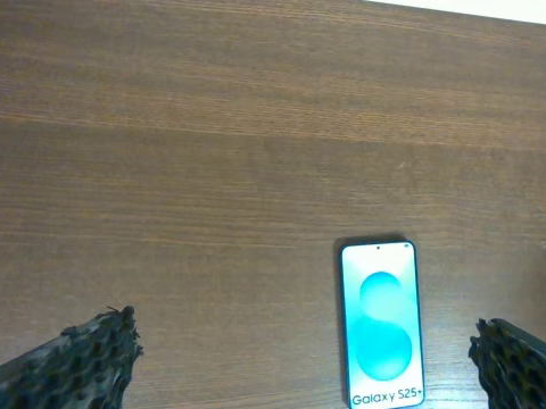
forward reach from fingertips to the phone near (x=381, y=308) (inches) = 8
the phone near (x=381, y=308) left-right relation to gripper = right
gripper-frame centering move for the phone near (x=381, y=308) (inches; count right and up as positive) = 3, -7
